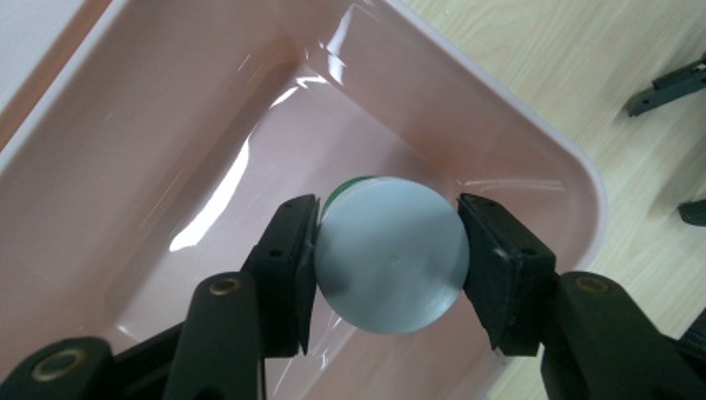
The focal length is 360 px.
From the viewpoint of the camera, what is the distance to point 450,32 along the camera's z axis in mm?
228

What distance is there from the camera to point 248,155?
8.77 inches

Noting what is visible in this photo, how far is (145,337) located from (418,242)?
0.21 meters

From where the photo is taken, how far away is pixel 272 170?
22.5cm

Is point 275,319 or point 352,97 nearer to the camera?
point 275,319

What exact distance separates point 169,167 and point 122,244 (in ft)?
0.18

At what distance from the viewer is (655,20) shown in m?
0.24

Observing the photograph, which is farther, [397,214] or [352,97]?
[352,97]

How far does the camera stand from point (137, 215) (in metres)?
0.21

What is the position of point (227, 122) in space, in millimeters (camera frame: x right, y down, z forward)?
(-77, -47, 220)

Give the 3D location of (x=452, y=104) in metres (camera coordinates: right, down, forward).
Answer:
(0.038, -0.037, 0.139)

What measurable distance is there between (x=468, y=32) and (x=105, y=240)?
0.825 ft

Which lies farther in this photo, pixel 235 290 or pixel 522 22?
pixel 522 22

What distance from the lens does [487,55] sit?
0.23 meters

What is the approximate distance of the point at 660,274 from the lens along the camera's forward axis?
0.26 meters

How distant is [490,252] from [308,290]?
4.2cm

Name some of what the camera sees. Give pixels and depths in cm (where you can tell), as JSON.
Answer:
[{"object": "lid", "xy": [388, 254], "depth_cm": 9.1}, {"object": "pink bin", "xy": [125, 125]}]

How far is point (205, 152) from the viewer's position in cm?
22.0
